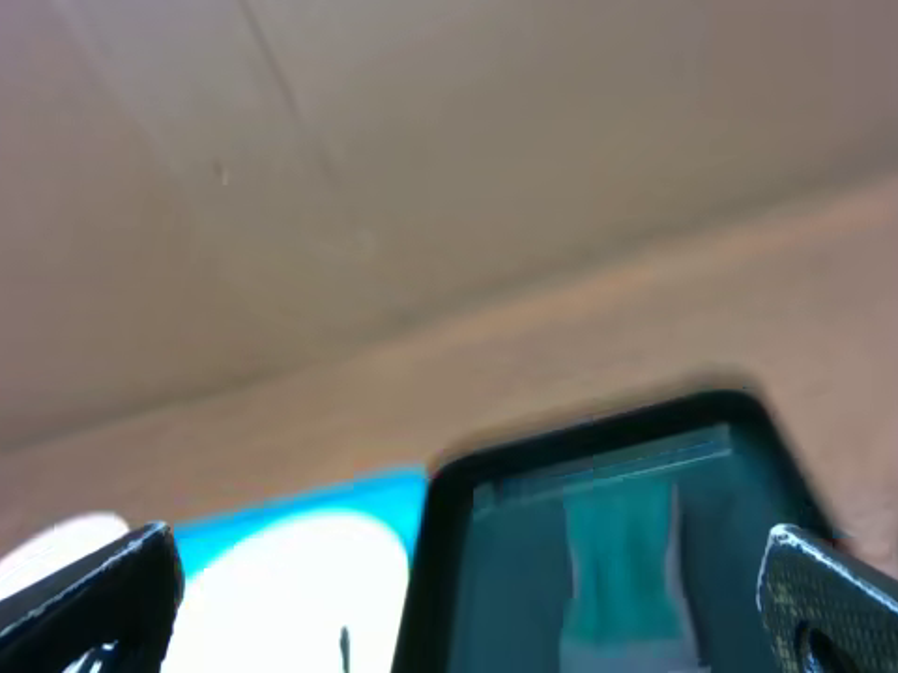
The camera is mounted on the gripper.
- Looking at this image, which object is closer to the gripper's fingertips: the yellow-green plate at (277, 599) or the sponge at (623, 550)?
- the sponge
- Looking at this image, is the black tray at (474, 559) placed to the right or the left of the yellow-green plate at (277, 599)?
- right
